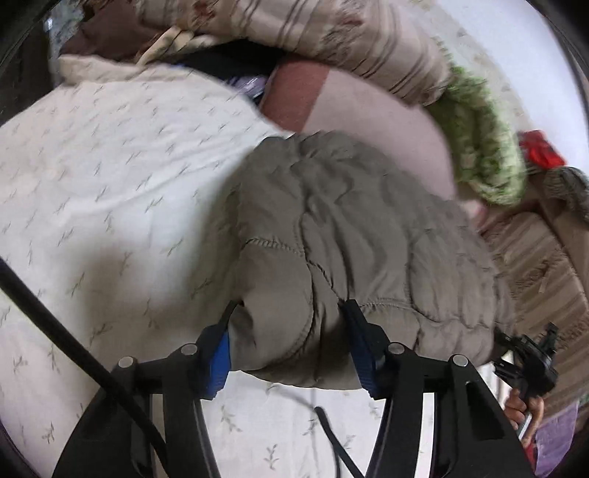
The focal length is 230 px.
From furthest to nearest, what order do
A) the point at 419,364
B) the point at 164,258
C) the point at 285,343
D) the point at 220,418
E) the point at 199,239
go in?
the point at 199,239, the point at 164,258, the point at 220,418, the point at 285,343, the point at 419,364

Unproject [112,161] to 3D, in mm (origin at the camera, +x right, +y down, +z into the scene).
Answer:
(-227, -106, 201)

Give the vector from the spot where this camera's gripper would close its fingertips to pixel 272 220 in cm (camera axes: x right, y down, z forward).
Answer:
(-1.3, -5.1, 1.7)

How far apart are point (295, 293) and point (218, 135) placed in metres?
0.300

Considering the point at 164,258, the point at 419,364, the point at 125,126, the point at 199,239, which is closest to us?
the point at 419,364

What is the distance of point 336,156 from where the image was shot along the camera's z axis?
0.245 meters

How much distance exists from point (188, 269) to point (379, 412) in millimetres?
251

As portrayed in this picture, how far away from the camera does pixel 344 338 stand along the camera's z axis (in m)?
0.110

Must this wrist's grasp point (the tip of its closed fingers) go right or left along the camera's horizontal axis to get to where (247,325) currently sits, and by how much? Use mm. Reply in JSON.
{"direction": "left", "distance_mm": 21}

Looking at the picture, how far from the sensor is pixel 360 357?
82mm

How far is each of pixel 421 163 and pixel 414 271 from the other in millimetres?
446

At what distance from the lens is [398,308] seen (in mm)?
140

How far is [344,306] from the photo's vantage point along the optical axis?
11.4cm

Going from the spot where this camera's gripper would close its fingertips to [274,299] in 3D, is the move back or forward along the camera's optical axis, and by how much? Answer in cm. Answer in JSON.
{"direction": "back", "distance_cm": 2.4}

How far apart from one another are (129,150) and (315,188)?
249mm

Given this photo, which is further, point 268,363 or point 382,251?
point 382,251

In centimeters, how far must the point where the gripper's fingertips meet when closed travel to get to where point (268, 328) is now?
3.3

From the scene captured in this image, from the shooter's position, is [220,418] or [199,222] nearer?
[220,418]

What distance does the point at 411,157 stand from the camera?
0.465m

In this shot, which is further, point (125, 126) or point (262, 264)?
point (125, 126)

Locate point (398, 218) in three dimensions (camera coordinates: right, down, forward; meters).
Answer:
(0.100, -0.025, 0.196)

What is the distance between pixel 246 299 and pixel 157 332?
107 millimetres

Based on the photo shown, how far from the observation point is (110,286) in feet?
0.468

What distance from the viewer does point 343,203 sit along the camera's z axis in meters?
0.181

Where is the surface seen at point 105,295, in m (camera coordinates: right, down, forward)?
(-0.156, 0.042, 0.136)

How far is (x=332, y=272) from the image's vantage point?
13.5cm

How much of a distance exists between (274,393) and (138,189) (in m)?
0.248
